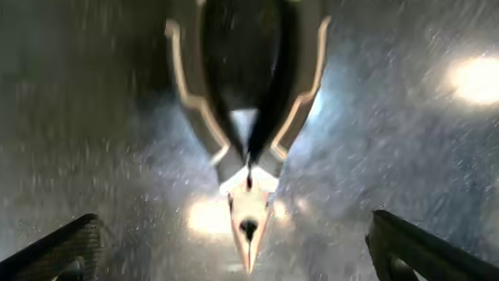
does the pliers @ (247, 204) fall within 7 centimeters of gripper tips yes
